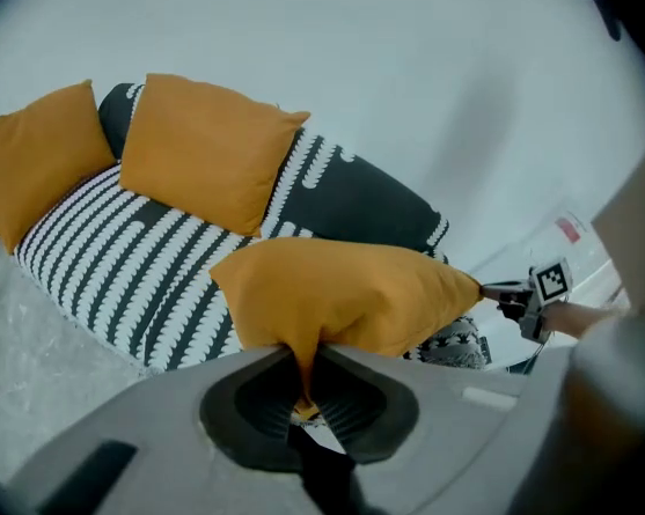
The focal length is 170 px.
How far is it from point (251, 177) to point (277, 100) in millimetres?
296

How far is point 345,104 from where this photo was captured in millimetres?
425

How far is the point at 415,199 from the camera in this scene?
600mm

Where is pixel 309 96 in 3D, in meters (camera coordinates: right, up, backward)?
(-0.026, 0.481, -0.412)

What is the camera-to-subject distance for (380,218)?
1.997 ft

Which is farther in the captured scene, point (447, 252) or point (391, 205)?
point (447, 252)

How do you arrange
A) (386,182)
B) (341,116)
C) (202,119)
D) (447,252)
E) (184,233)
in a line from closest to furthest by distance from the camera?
(202,119) < (184,233) < (341,116) < (386,182) < (447,252)

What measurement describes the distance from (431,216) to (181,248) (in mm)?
834

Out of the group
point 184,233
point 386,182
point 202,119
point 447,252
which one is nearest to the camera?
point 202,119

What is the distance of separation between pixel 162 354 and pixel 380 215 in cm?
71.7

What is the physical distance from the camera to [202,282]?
34.8 centimetres

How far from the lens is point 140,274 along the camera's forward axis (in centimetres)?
27.4

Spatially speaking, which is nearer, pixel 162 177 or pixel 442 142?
pixel 162 177

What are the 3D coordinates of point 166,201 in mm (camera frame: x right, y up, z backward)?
(-438, 160, -371)

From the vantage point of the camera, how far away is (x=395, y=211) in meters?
0.600

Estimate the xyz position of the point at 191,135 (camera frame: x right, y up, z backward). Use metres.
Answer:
(-0.313, 0.303, -0.307)

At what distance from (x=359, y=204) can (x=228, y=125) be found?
1.475 ft

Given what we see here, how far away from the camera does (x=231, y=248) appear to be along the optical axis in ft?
1.439

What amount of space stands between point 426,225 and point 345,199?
0.342 metres

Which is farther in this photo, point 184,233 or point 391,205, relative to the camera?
point 391,205

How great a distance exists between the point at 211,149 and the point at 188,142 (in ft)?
0.230

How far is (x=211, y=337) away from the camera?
0.297 metres

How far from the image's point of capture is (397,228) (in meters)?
0.633
